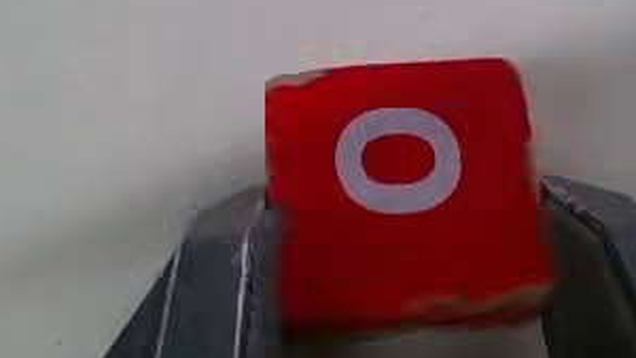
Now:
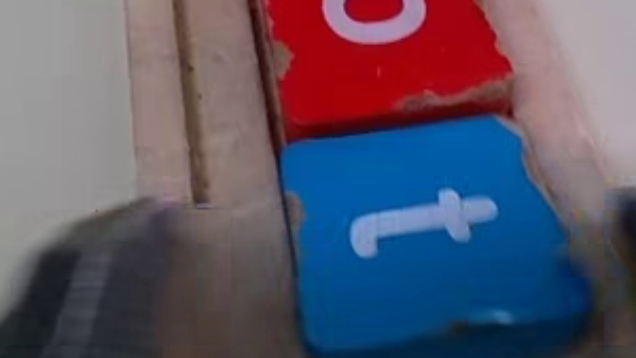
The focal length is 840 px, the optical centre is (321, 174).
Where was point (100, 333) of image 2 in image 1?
on the gripper
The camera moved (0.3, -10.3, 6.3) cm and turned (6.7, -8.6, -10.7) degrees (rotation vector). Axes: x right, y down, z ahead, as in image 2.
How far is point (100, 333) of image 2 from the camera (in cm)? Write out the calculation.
Same point in image 1: it moves with the camera, so can't triangulate
Estimated depth ≈ 7.5 cm
